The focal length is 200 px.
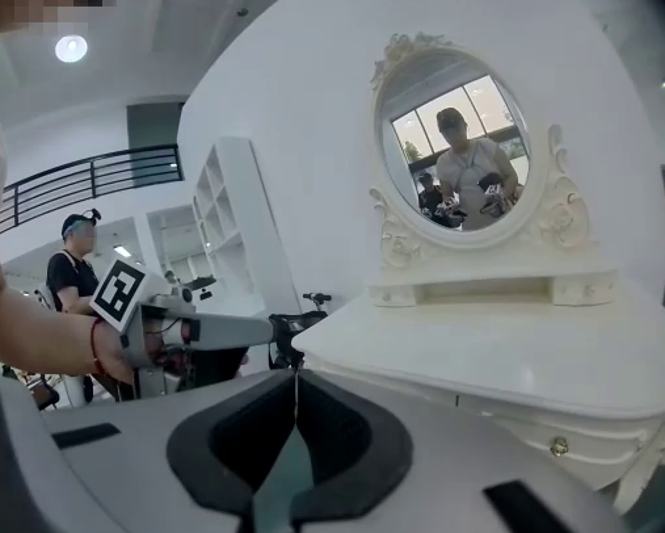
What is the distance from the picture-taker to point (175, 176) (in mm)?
3015

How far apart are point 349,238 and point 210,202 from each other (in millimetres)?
1340

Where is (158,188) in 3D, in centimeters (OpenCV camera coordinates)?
(-306.8, -147.2, 261.9)

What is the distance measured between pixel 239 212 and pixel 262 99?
2.519 ft

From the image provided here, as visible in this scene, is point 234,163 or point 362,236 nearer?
point 362,236

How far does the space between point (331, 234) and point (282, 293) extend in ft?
1.825

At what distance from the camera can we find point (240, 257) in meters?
1.751

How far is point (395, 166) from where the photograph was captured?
2.158 feet

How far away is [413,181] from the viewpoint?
64.4 cm

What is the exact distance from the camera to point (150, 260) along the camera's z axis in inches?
96.08

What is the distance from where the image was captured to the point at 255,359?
3.458ft

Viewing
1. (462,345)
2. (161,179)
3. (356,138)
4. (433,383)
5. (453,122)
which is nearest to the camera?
(433,383)

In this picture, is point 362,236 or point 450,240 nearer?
point 450,240

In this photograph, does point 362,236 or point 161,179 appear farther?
point 161,179

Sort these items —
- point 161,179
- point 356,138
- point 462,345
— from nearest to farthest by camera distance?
point 462,345
point 356,138
point 161,179

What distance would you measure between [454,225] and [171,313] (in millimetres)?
721

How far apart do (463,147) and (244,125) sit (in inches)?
56.84

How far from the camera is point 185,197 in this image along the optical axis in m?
2.935

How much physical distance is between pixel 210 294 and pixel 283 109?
2296mm

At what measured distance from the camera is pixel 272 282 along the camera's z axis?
1.222 m

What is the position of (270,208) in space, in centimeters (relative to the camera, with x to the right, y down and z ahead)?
(-40.8, -40.0, 126.9)

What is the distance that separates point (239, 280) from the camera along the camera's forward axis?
1733mm

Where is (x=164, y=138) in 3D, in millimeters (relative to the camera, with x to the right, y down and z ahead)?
(-3431, -2822, 2888)
